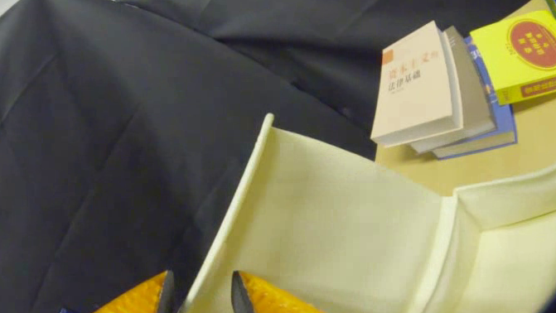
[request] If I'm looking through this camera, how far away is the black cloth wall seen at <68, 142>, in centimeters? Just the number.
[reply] 63.8
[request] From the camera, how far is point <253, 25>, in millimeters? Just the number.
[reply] 752
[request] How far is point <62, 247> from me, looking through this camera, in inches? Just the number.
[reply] 22.3
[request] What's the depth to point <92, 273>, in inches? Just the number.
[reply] 23.8
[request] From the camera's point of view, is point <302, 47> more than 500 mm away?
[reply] Yes
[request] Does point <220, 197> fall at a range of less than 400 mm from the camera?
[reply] No
